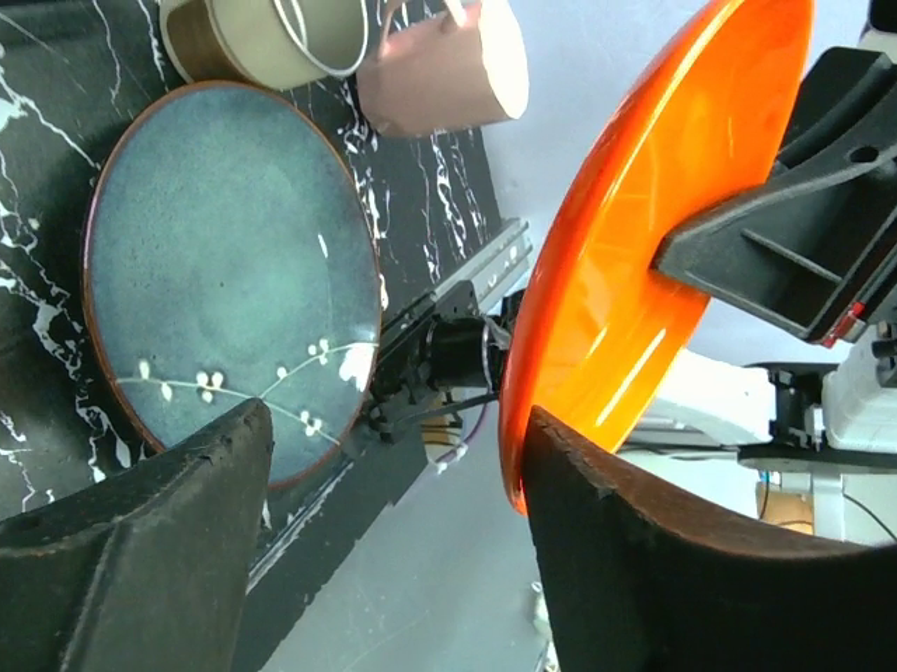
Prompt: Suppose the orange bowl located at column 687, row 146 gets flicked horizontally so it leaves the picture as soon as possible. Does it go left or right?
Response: right

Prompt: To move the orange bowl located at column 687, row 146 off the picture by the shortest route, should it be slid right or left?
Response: right

